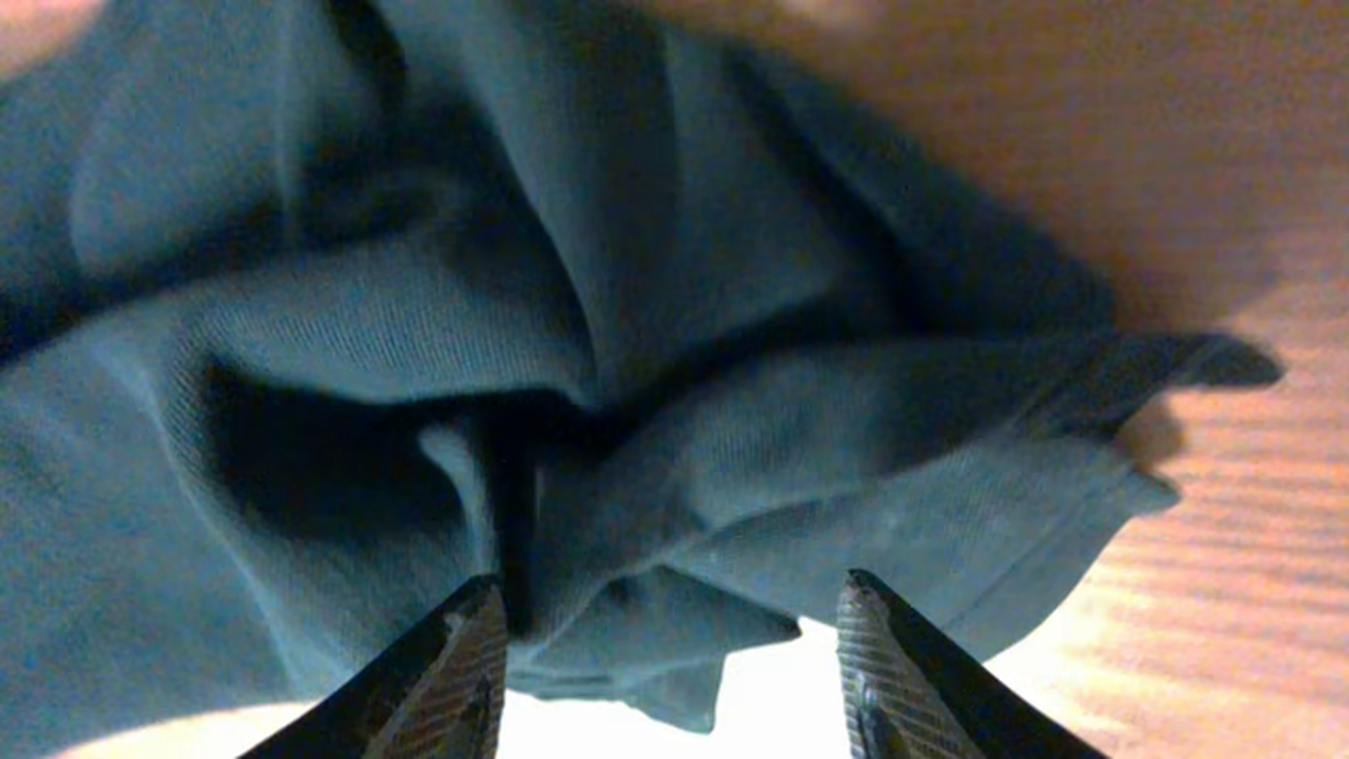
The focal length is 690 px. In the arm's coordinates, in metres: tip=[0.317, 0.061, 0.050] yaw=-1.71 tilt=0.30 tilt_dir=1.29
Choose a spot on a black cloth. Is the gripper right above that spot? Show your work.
Black cloth: pixel (494, 294)
Where the gripper would land: (725, 496)
Gap right in the picture ≈ -0.043 m
Gap up in the picture ≈ 0.034 m
Picture right, in the arm's axes = (cos(yaw), sin(yaw)) = (cos(-1.71), sin(-1.71)) = (-0.139, -0.990)
Picture up, in the arm's axes = (-sin(yaw), cos(yaw)) = (0.990, -0.139)
Move = gap right * picture right + gap up * picture up = -0.043 * (-0.139, -0.990) + 0.034 * (0.990, -0.139) = (0.040, 0.038) m
Target = tip + move = (0.317, 0.061) + (0.040, 0.038) = (0.357, 0.099) m
Distance to move = sqrt(0.040^2 + 0.038^2) = 0.055 m
Lined up (within 0.02 m)? 0.055 >= 0.02, so no
